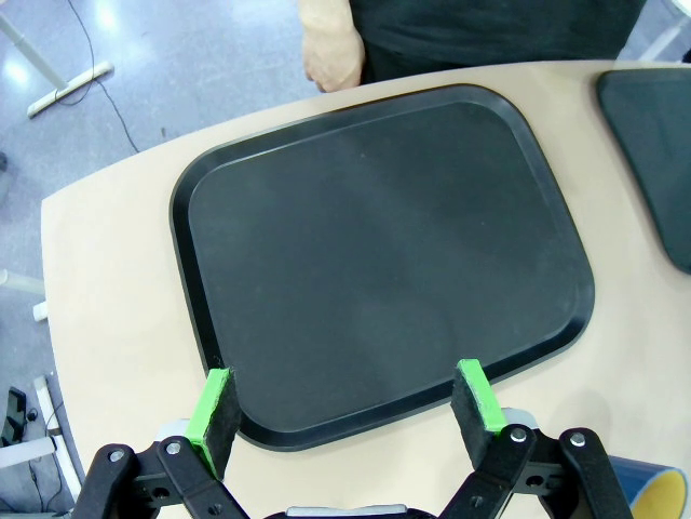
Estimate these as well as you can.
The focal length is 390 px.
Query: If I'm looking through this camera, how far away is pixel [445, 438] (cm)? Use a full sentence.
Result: Pixel [445, 438] has a depth from the camera of 29.3 centimeters.
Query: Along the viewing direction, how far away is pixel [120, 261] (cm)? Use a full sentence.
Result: The camera is separated from pixel [120, 261] by 31.7 centimeters.
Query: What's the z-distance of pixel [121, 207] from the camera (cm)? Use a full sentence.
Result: From the viewpoint of this photo, pixel [121, 207] is 32.7 centimeters away.
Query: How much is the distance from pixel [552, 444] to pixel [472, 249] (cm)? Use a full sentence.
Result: Measured in 3D, the distance from pixel [552, 444] to pixel [472, 249] is 24.5 centimeters.
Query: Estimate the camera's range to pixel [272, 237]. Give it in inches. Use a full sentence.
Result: From the viewpoint of this photo, pixel [272, 237] is 12.6 inches away.
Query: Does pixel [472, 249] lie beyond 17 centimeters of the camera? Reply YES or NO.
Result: YES.
